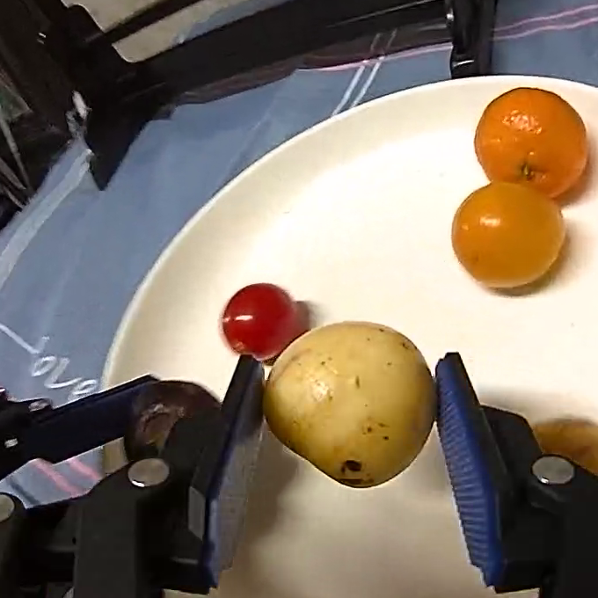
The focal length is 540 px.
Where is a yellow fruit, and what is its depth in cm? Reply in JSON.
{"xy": [352, 415], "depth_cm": 10.5}
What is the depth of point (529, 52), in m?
0.288
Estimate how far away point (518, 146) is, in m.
0.191
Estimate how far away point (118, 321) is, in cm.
29.3
